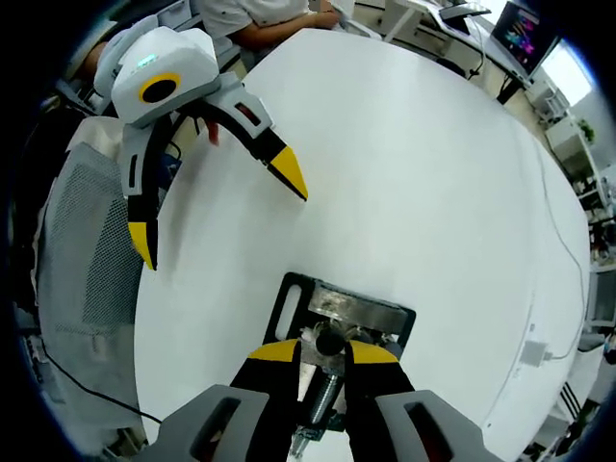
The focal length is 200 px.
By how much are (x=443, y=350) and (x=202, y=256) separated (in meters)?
0.29

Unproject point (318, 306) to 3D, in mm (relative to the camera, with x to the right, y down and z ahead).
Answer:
(-1, 45, 143)

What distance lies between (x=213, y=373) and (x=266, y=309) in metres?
0.11

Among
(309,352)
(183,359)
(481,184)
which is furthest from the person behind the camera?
(481,184)

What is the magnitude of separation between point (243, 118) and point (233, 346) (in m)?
0.21

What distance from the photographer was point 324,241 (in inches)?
7.68

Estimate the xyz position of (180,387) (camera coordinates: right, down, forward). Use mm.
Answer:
(-175, 179, 165)

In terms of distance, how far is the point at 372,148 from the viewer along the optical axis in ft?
0.69

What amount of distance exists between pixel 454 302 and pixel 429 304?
0.04 m

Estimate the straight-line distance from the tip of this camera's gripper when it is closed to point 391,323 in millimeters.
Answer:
55

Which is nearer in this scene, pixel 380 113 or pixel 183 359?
pixel 183 359

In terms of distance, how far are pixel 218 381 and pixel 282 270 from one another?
0.495 feet

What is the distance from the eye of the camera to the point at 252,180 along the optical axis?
20.2cm

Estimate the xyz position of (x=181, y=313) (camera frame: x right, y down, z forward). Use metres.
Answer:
(-0.153, 0.076, 0.180)

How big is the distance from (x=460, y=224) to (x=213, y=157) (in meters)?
0.31

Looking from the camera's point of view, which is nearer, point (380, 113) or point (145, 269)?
point (145, 269)

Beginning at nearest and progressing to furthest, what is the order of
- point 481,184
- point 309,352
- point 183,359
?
point 309,352 < point 183,359 < point 481,184

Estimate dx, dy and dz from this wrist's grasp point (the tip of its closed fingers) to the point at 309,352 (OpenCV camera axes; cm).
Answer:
(-1.1, 1.9, 1.3)

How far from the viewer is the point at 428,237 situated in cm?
19.9

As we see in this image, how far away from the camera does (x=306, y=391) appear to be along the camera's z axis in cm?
15.1

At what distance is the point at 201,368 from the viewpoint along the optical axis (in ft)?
0.56

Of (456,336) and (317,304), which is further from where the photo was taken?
(456,336)

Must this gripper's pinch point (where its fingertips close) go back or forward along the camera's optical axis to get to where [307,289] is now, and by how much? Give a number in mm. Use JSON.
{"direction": "forward", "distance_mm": 57}

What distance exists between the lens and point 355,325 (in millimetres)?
142

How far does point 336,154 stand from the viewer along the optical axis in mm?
209

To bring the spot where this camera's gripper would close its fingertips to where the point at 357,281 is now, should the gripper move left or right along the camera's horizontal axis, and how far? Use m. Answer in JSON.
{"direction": "right", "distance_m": 0.033}

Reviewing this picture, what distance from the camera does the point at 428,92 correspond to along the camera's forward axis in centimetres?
23.4
